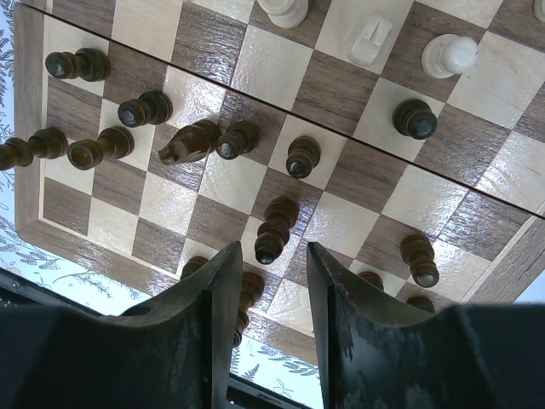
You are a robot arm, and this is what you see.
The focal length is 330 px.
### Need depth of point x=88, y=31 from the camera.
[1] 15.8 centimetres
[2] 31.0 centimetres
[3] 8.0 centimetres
1

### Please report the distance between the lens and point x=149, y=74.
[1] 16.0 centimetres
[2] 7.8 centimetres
1

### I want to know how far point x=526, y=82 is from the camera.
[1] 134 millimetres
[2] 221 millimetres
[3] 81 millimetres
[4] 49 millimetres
1

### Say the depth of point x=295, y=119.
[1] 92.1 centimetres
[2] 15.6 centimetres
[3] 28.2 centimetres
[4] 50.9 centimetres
2

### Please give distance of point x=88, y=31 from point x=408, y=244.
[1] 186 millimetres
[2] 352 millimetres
1

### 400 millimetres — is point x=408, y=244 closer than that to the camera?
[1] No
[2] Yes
2

